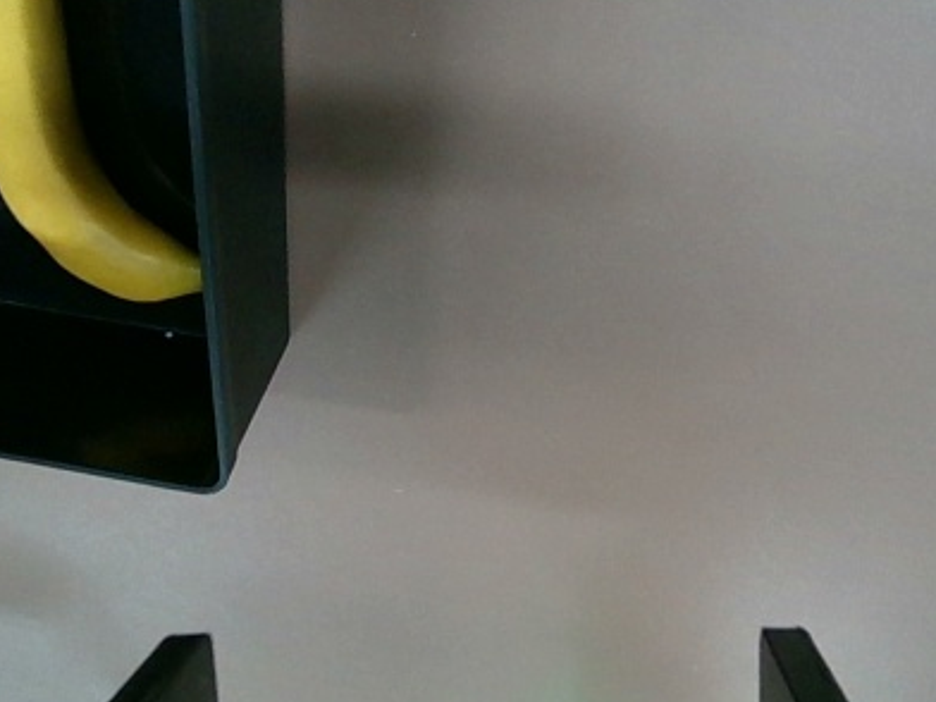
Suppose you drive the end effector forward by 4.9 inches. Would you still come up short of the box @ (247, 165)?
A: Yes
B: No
A
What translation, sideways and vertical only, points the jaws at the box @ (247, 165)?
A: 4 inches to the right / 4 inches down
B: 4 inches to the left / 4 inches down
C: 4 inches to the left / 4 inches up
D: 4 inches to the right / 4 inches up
C
